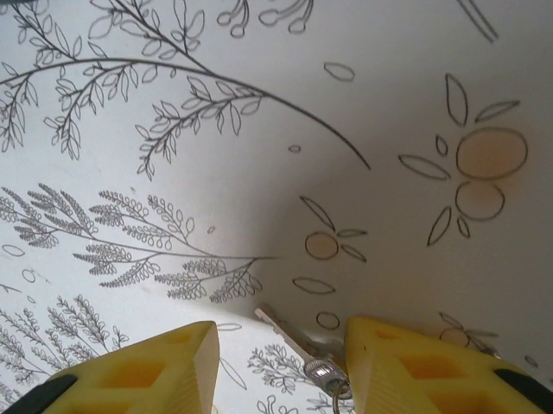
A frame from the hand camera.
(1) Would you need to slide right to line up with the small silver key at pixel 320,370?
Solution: yep
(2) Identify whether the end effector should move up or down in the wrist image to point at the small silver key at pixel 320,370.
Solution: down
